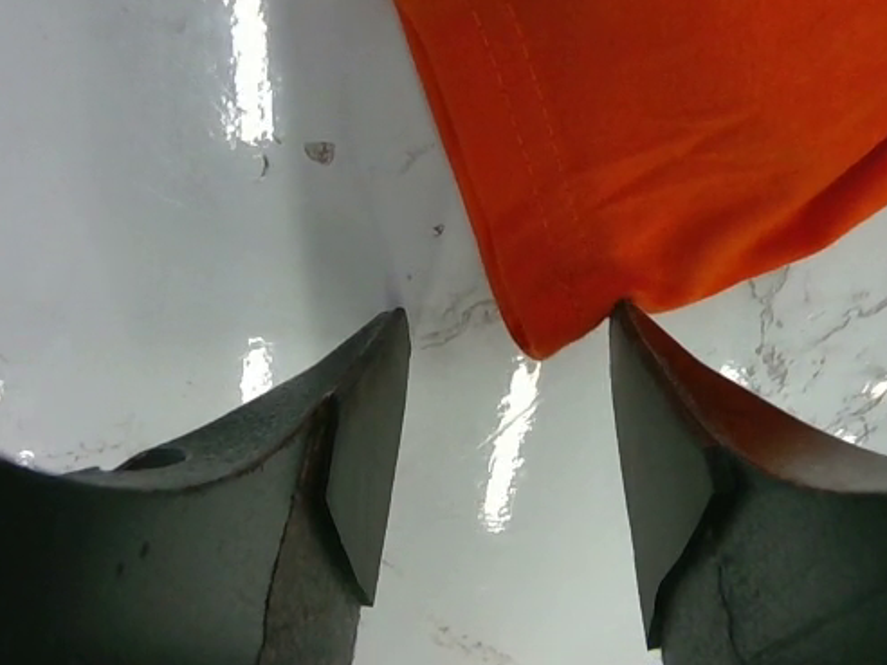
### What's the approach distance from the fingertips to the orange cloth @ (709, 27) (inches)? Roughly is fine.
Approx. 1 in.

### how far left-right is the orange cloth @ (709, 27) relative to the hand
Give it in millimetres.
Approximately 36 mm right.

